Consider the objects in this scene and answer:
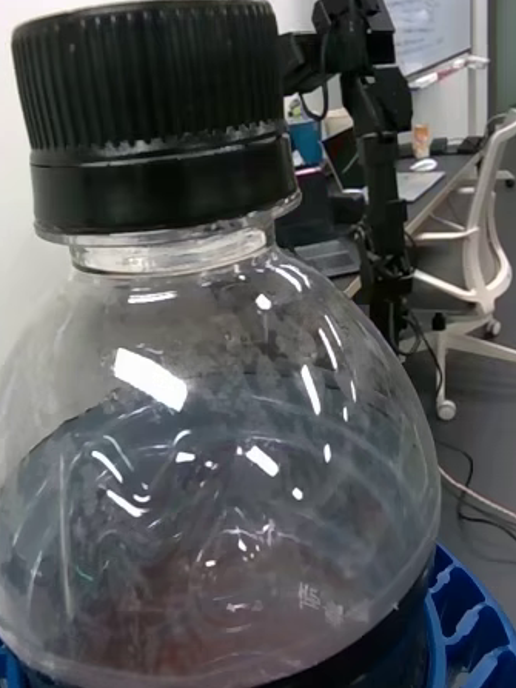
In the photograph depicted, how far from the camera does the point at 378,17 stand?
546 mm

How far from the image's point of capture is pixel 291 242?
67.83 inches

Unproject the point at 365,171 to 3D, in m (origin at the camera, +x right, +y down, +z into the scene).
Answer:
(0.104, -0.168, 0.595)

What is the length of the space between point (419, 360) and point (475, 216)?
2.324ft

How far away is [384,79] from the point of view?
1.845 ft

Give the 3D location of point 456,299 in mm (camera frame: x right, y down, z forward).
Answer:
(645, -146, 2014)

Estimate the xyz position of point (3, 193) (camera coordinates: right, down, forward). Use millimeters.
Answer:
(-650, -387, 1507)

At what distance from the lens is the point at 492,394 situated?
7.185 feet

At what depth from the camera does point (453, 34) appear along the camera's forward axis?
3.73 m

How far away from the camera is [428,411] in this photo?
2.15 m

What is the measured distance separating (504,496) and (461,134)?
11.715ft

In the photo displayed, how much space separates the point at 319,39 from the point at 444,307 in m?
1.60

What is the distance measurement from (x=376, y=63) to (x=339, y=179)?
1.55 m

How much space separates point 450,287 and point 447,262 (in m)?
0.25

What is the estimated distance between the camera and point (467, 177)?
229.0 cm

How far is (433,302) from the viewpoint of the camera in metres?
2.07

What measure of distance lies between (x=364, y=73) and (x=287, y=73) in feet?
0.23

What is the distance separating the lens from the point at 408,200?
1.99 meters
